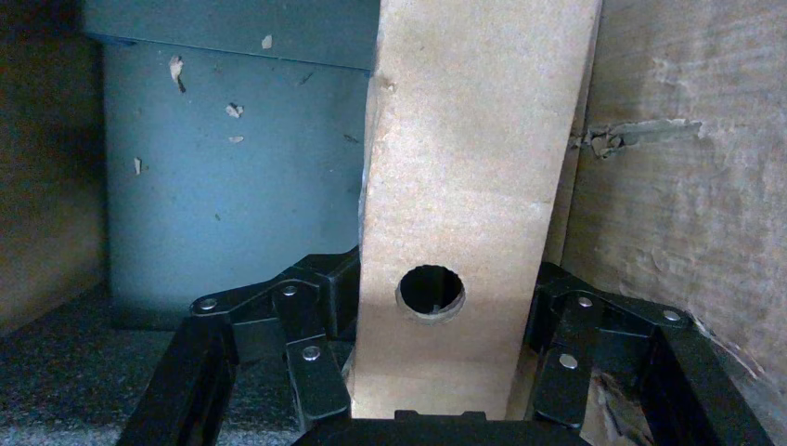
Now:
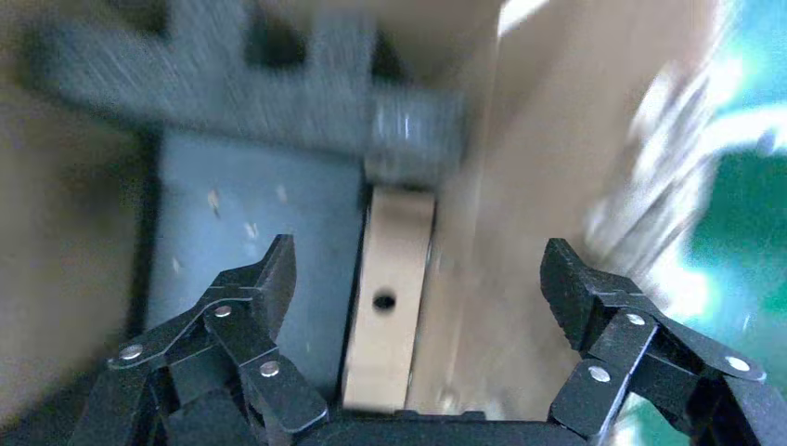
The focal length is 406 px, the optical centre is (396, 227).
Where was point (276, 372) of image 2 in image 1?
on the gripper
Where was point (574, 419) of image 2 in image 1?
on the gripper
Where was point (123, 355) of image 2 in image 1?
on the gripper
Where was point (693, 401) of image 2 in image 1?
on the gripper
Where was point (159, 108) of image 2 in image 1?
out of view
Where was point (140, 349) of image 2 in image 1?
on the gripper
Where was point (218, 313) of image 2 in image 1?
on the gripper
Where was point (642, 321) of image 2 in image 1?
on the gripper
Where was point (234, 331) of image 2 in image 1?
on the gripper
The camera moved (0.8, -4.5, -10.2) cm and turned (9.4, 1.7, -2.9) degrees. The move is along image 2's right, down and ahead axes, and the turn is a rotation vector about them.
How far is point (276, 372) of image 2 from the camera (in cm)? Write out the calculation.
Same point in image 1: it moves with the camera, so can't triangulate
Estimated depth ≈ 8.2 cm
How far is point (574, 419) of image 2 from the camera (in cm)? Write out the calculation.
Same point in image 1: it moves with the camera, so can't triangulate
Estimated depth ≈ 7.3 cm
